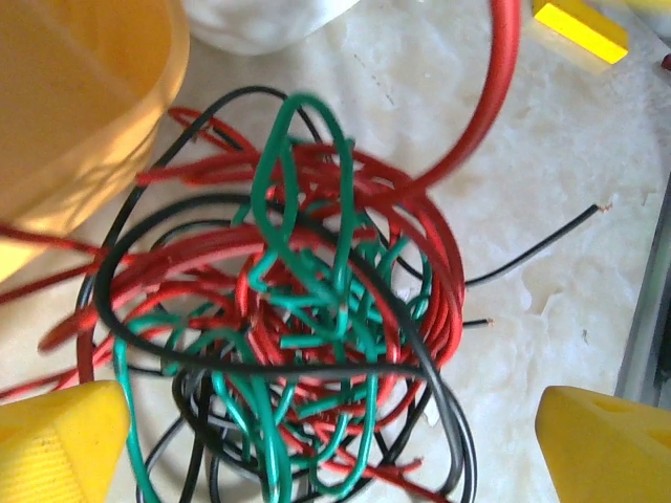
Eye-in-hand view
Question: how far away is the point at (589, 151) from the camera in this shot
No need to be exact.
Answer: 0.31 m

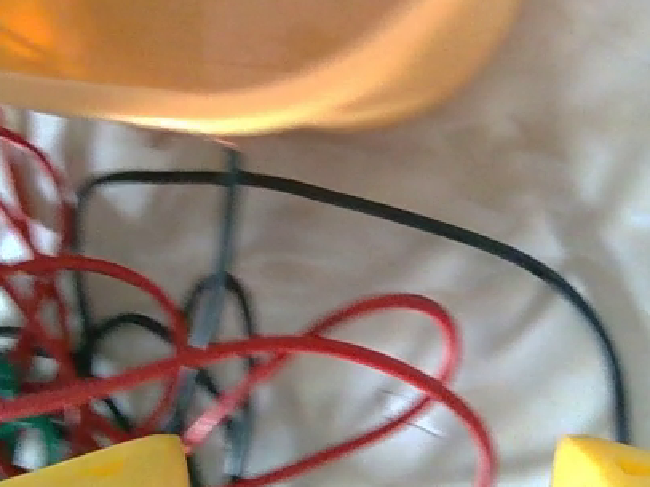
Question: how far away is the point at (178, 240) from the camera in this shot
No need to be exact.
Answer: 0.18 m

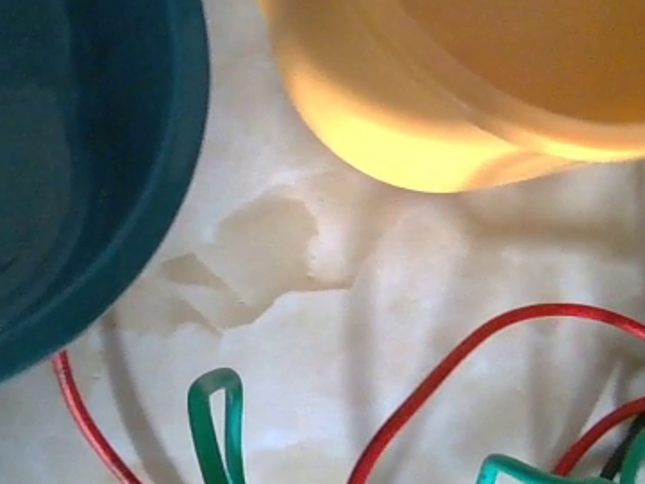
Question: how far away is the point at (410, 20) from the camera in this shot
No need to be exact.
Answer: 0.11 m

